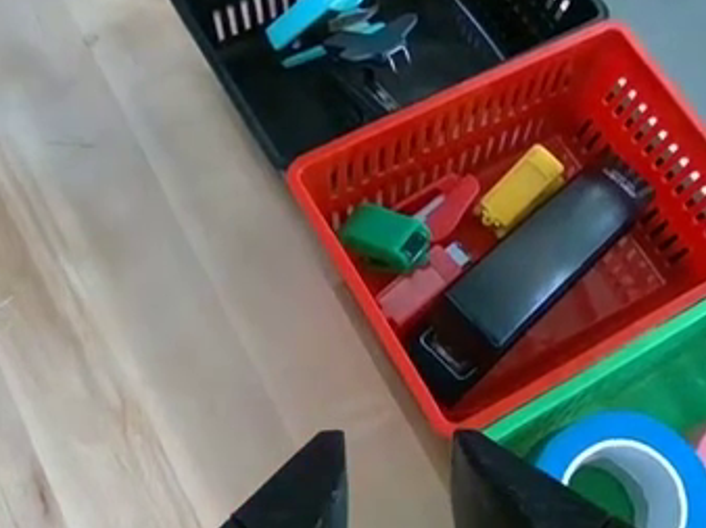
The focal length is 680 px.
> Laying a cloth over one half of the frame, left or right, which half leaves the part of the red basket @ (583, 99) uncovered?
left
> If the wrist camera were remounted upside down, on which side of the gripper would the blue roll @ (619, 441) show up in its photos, right or left?
left
